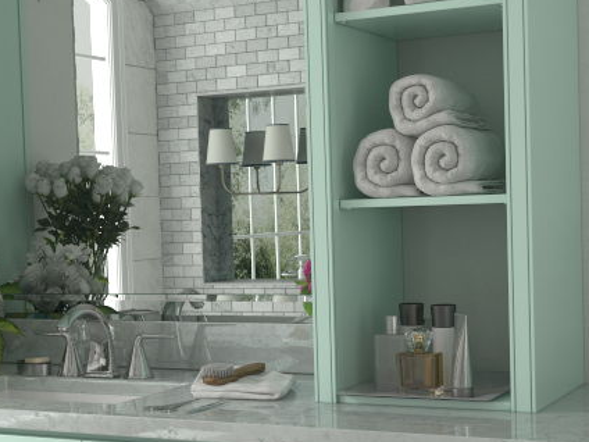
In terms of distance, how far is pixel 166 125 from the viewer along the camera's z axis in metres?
3.42

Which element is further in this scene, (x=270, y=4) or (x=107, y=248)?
(x=107, y=248)

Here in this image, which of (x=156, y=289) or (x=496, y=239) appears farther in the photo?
(x=156, y=289)

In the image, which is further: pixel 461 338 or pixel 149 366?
pixel 149 366

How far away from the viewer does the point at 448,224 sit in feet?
10.1

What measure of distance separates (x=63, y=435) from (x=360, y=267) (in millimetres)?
788

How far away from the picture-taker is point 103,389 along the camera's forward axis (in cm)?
325

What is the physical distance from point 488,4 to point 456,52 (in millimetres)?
442

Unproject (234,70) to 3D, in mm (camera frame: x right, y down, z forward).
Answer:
(-164, -404, 3327)

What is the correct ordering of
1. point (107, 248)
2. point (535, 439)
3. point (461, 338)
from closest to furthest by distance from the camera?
point (535, 439) → point (461, 338) → point (107, 248)

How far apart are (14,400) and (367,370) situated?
845mm

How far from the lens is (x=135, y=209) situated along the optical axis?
3.47m

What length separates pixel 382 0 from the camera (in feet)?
8.95

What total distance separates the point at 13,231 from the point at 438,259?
1.34m

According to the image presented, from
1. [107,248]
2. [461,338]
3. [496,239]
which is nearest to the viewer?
[461,338]

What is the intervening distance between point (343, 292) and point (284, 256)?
19.9 inches

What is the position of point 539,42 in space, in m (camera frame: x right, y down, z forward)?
(0.51, -0.37, 2.62)

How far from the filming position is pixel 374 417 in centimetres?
254

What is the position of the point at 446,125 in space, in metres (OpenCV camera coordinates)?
(0.33, -0.20, 2.68)

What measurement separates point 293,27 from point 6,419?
125 cm

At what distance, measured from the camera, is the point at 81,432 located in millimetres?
2692

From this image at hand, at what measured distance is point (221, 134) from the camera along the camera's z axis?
335cm

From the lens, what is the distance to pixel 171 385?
316 centimetres
